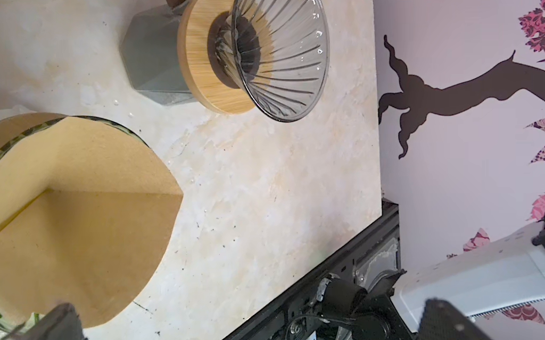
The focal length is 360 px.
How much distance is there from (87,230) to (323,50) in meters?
0.214

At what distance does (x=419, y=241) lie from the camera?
84.0 cm

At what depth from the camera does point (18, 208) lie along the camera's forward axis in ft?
0.608

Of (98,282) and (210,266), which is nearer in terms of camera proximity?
(98,282)

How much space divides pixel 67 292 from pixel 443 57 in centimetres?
73.9

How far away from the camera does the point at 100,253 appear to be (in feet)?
0.653

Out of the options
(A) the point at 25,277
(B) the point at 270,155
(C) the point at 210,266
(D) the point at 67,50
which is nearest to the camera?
(A) the point at 25,277

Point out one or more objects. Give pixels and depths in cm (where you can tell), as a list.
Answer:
- folded filter [76, 217]: 21.0 cm
- grey pot [153, 51]: 28.8 cm
- glass dripper [280, 40]

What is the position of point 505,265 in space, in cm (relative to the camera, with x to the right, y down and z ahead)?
(23.9, 8.9, 40.2)

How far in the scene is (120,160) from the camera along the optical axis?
188 millimetres

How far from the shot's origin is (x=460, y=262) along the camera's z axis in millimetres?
452

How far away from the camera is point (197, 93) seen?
10.64 inches

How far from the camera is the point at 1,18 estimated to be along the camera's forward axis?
0.805 feet

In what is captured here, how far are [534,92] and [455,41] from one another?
0.153m

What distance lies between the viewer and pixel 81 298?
18.0 centimetres

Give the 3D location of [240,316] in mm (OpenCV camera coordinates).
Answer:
(-44, 174, 485)

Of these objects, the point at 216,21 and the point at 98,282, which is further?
the point at 216,21
